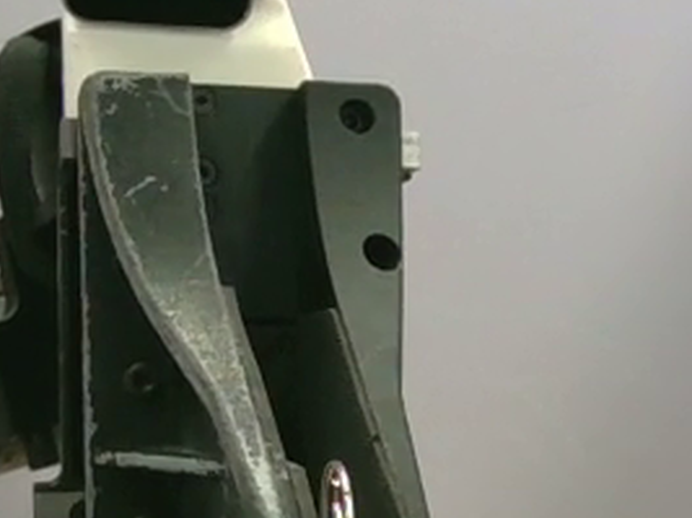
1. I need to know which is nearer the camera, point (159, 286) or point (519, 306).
point (159, 286)
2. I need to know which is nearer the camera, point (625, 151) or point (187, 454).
point (187, 454)
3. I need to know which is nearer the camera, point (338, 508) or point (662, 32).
point (338, 508)
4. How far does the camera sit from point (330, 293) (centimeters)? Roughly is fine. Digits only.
21
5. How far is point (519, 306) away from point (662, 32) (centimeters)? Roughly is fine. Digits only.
21
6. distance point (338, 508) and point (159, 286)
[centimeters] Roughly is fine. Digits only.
5
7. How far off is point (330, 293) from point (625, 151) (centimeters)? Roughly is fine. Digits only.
60
